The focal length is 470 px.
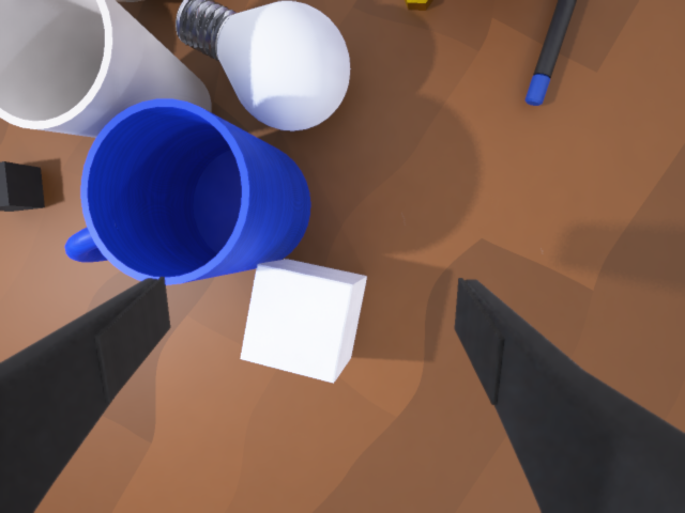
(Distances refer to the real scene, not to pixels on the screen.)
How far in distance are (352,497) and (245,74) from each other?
23.2cm

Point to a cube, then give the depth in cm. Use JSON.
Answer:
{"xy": [20, 187], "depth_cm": 28.2}

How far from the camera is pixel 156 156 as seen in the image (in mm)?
225

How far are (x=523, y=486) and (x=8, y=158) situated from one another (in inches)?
14.37

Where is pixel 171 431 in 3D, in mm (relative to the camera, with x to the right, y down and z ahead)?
(-104, 107, 288)

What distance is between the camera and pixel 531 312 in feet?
0.803

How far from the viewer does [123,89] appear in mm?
189

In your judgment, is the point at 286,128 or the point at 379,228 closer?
the point at 286,128

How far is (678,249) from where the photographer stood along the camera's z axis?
230 millimetres

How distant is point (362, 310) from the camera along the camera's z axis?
10.31 inches

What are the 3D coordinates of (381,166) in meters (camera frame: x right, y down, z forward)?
(0.021, -0.049, 0.256)

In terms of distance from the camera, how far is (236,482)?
282mm

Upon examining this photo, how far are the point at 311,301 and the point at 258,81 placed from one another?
10.2cm

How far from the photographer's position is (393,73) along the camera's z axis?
9.94 inches

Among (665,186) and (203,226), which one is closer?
(665,186)

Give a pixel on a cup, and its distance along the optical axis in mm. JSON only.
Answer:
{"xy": [70, 62], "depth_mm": 228}

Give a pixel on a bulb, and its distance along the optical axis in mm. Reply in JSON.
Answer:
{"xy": [273, 58], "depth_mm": 205}

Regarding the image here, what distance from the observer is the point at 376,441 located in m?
0.264

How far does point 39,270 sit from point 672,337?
365 mm

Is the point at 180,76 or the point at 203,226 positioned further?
the point at 203,226

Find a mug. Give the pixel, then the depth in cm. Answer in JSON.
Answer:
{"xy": [186, 196], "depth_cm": 26.6}

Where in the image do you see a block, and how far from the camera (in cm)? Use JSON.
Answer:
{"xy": [303, 317], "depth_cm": 22.0}
